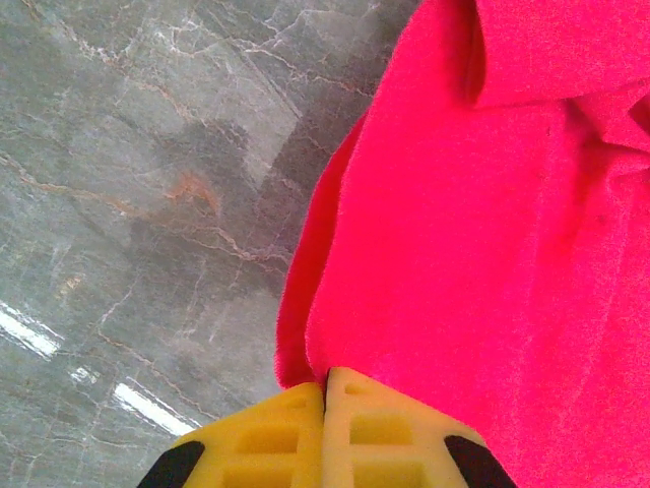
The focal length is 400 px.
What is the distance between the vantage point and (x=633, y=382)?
219 mm

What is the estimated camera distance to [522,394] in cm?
19.5

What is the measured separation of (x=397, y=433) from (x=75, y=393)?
0.436 feet

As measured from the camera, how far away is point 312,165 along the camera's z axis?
6.10 inches

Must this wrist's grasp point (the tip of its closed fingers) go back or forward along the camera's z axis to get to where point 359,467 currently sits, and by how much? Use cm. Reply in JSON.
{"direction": "back", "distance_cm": 3.6}

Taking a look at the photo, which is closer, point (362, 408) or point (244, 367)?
point (362, 408)

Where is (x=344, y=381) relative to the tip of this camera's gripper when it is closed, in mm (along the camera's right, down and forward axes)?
(4, -5, -8)

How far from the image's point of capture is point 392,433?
71 millimetres

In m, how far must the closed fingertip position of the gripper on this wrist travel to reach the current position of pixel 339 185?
0.08

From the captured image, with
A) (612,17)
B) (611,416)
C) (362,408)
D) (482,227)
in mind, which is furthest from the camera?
(611,416)

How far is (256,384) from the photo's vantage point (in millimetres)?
168

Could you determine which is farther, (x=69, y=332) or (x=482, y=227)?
(x=482, y=227)

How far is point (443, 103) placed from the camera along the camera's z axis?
0.15 m

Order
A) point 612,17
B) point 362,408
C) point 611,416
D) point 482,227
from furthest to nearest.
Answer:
point 611,416 > point 482,227 > point 612,17 > point 362,408

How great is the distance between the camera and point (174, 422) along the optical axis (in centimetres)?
16.1

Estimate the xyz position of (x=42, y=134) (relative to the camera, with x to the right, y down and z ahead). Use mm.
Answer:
(-91, -36, 129)

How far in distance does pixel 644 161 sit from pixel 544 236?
0.166 ft

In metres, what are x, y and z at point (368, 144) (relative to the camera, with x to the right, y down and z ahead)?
(0.017, -0.036, 0.143)

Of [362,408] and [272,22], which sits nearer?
[362,408]

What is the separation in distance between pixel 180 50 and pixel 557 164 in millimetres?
157

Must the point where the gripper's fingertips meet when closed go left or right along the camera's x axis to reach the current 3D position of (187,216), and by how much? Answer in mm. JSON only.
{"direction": "left", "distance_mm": 50}

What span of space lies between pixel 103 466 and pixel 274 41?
0.576 ft

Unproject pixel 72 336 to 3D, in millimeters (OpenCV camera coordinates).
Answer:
(-90, 33, 144)

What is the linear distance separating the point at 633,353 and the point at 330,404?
22.0 cm

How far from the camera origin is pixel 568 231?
181 millimetres

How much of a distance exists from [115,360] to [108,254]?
0.04 meters

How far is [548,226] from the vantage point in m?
0.18
